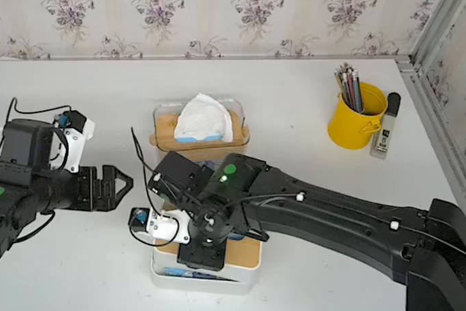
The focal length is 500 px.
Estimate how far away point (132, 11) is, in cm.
117.5
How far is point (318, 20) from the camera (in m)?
1.197
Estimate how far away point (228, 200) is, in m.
0.569
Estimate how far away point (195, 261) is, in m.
0.719
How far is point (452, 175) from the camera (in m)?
1.050
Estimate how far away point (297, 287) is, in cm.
87.3
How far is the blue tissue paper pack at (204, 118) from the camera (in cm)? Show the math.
Actual size ≈ 10.4 cm
Edges: (177, 118), (230, 118)
Size in pixels = 230 - 177 = 53 px
Depth = focal length × actual size / size in pixels = 500 × 10.4 / 53 = 98.1 cm
